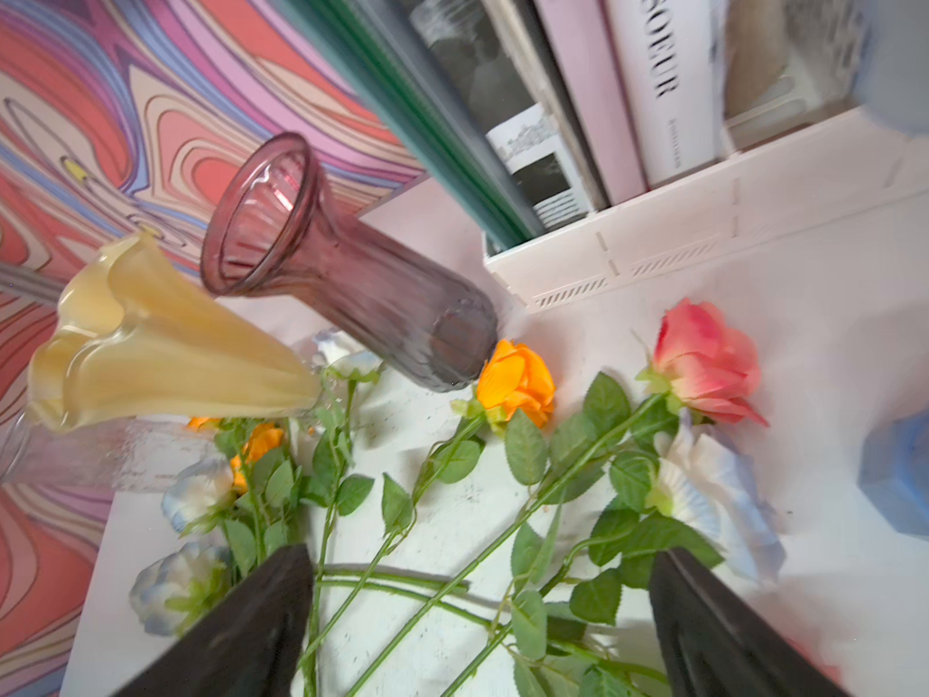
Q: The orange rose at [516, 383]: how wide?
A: 6.0 cm.
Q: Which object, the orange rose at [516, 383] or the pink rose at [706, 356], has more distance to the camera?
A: The orange rose.
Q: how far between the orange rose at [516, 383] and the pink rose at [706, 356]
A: 13.0 cm.
